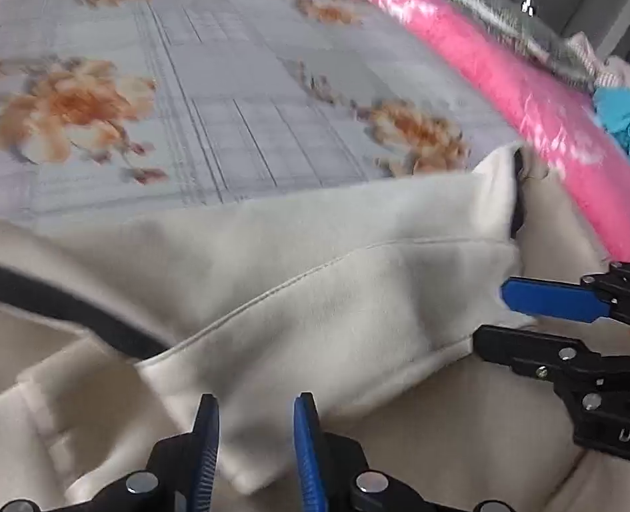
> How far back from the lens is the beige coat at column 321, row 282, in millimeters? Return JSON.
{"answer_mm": 153}
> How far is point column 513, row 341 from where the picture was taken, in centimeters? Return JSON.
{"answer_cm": 16.0}
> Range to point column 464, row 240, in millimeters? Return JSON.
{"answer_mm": 204}
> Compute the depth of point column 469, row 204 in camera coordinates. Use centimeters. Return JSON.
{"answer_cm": 22.9}
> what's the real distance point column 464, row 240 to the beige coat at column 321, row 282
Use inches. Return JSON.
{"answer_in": 3.7}
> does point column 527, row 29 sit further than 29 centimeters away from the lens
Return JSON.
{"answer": true}
